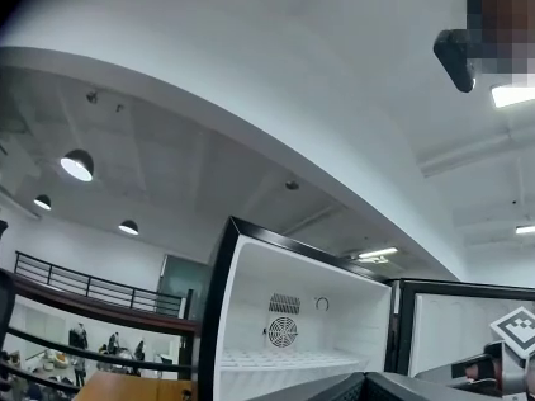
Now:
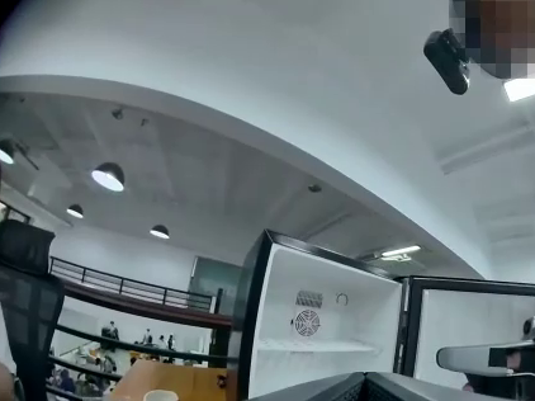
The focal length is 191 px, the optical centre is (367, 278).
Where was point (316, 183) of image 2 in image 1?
[294, 180]
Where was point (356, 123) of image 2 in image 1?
[340, 119]
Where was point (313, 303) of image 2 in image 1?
[290, 309]
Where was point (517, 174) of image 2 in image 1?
[496, 180]
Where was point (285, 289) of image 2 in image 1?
[257, 293]
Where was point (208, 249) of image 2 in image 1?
[178, 246]
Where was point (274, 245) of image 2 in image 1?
[241, 237]
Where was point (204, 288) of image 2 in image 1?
[174, 289]
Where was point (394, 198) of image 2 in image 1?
[375, 198]
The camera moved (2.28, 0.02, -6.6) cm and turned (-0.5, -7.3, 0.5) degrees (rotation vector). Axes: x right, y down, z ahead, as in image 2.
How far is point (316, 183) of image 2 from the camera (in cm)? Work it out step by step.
Match in image 1: (294, 180)
Lens distortion: too large to triangulate
Estimated depth ≈ 267.3 cm
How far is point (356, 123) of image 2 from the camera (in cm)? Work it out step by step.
Match in image 1: (340, 119)
Lens distortion: too large to triangulate
Estimated depth ≈ 157.4 cm
